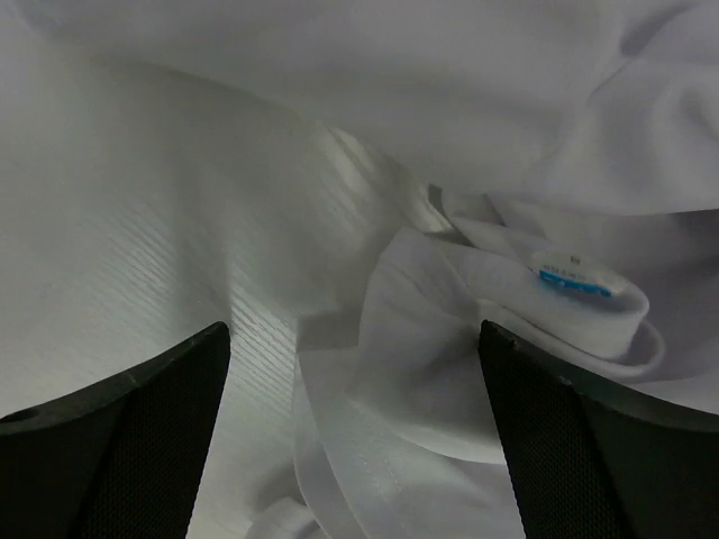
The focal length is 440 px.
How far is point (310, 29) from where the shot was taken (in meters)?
0.120

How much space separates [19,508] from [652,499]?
8.9 centimetres

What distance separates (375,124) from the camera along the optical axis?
0.134 meters

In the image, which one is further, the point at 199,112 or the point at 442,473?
the point at 442,473

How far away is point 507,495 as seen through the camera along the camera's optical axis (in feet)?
0.553

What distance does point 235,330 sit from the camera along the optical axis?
0.154 metres

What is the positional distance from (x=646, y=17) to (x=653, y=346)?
0.101 m

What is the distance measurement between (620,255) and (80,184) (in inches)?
7.39

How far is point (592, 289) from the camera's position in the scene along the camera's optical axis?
12.9 cm

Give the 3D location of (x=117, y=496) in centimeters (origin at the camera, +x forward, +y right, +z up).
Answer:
(7.9, -4.4, -4.1)

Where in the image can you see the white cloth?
[472,135]

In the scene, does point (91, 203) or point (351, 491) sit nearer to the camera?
point (91, 203)

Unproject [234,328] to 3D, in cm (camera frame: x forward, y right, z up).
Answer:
(15.3, -4.3, -2.0)

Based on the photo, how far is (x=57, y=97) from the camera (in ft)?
0.392

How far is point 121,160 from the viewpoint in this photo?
0.419 feet

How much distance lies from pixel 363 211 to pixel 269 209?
31 millimetres

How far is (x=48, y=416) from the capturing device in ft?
0.242

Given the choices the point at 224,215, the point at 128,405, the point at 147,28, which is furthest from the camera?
the point at 224,215
